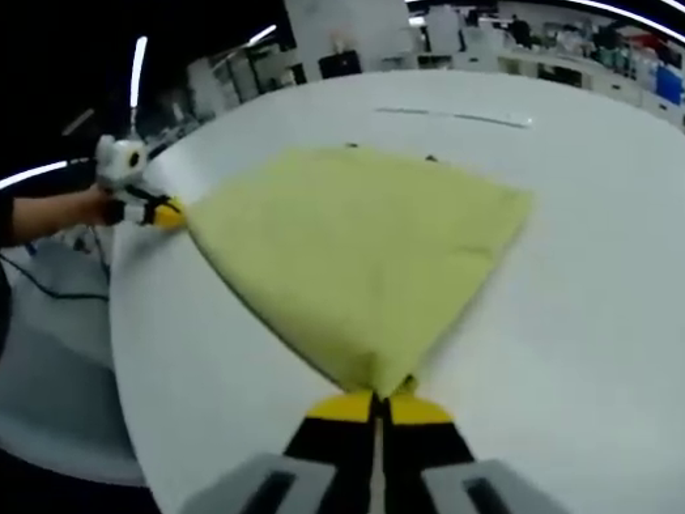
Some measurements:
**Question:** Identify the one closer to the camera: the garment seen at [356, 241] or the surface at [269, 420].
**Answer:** The surface at [269, 420]

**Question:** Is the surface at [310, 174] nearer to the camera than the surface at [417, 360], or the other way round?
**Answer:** The surface at [417, 360]

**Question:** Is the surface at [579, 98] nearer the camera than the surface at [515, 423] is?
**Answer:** No

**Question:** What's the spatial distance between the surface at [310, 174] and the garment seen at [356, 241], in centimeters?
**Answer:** 16.1 centimetres

